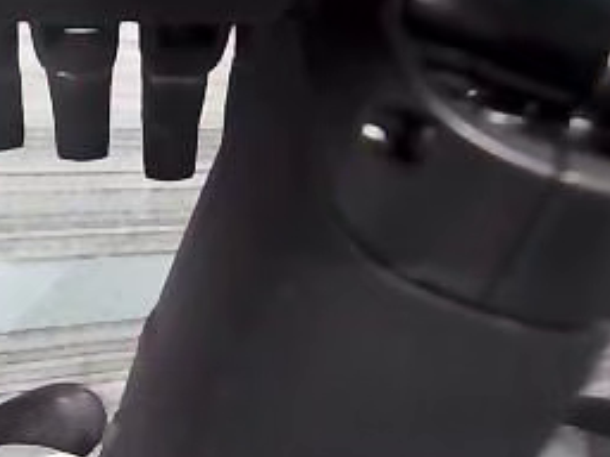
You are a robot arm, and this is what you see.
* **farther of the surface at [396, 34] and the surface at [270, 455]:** the surface at [270, 455]
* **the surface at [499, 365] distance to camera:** 7.6 centimeters
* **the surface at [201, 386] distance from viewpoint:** 8.4 centimeters
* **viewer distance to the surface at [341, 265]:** 7.2 centimeters
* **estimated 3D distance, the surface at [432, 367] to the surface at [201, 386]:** 2.6 centimeters
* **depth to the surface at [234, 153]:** 7.8 centimeters
